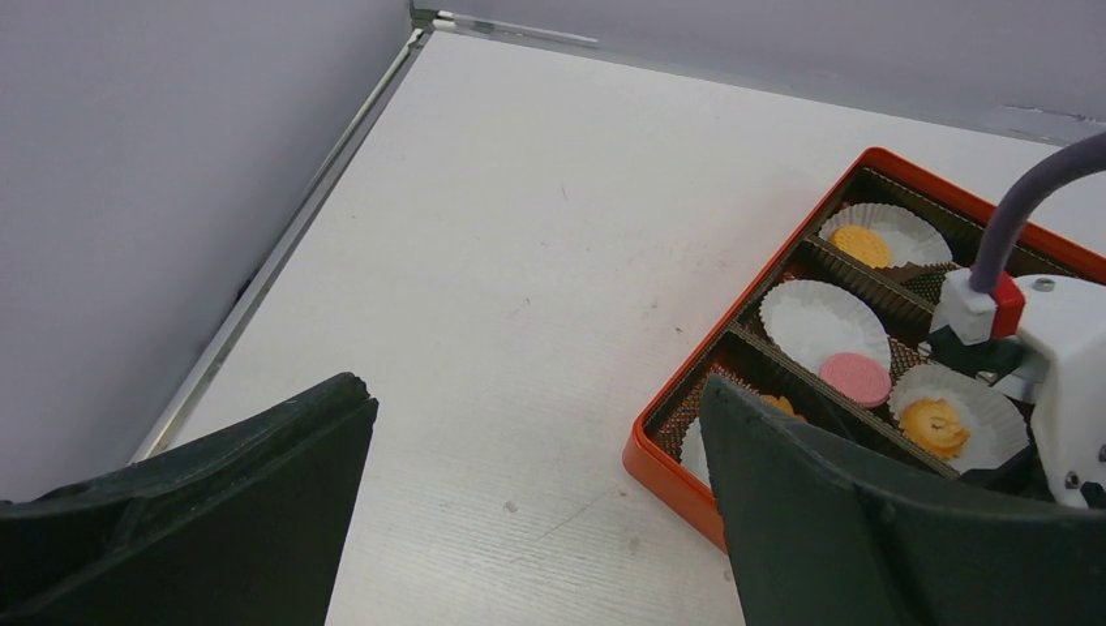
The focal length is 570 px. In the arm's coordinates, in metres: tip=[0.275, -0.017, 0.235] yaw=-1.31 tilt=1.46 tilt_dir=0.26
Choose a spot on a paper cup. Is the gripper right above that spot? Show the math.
Paper cup: pixel (823, 325)
Spot straight below the gripper: (529, 551)
Error right in the picture ≈ 0.210 m
Error up in the picture ≈ 0.155 m
Picture right, in the arm's axes = (cos(yaw), sin(yaw)) = (cos(-1.31), sin(-1.31)) = (0.258, -0.966)
Picture up, in the arm's axes = (-sin(yaw), cos(yaw)) = (0.966, 0.258)
Move = error right × picture right + error up × picture up = 0.210 × (0.258, -0.966) + 0.155 × (0.966, 0.258) = (0.204, -0.163) m
Target = tip + move = (0.275, -0.017) + (0.204, -0.163) = (0.479, -0.180) m
Length of the move = √(0.204² + (-0.163)²) = 0.261 m
Lined up (within 0.02 m)? 0.261 ≥ 0.02, so no
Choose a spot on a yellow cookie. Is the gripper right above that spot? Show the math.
Yellow cookie: pixel (858, 241)
Spot straight below the gripper: (529, 551)
Error right in the picture ≈ 0.254 m
Error up in the picture ≈ 0.230 m
Picture right, in the arm's axes = (cos(yaw), sin(yaw)) = (cos(-1.31), sin(-1.31)) = (0.258, -0.966)
Picture up, in the arm's axes = (-sin(yaw), cos(yaw)) = (0.966, 0.258)
Move = error right × picture right + error up × picture up = 0.254 × (0.258, -0.966) + 0.230 × (0.966, 0.258) = (0.288, -0.186) m
Target = tip + move = (0.275, -0.017) + (0.288, -0.186) = (0.563, -0.203) m
Length of the move = √(0.288² + (-0.186)²) = 0.343 m
Lined up (within 0.02 m)? 0.343 ≥ 0.02, so no
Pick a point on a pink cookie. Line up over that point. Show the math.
Pink cookie: pixel (858, 377)
Spot straight below the gripper: (529, 551)
Error right in the picture ≈ 0.221 m
Error up in the picture ≈ 0.111 m
Picture right, in the arm's axes = (cos(yaw), sin(yaw)) = (cos(-1.31), sin(-1.31)) = (0.258, -0.966)
Picture up, in the arm's axes = (-sin(yaw), cos(yaw)) = (0.966, 0.258)
Move = error right × picture right + error up × picture up = 0.221 × (0.258, -0.966) + 0.111 × (0.966, 0.258) = (0.164, -0.185) m
Target = tip + move = (0.275, -0.017) + (0.164, -0.185) = (0.439, -0.202) m
Length of the move = √(0.164² + (-0.185)²) = 0.247 m
Lined up before moving (within 0.02 m)? 0.247 ≥ 0.02, so no
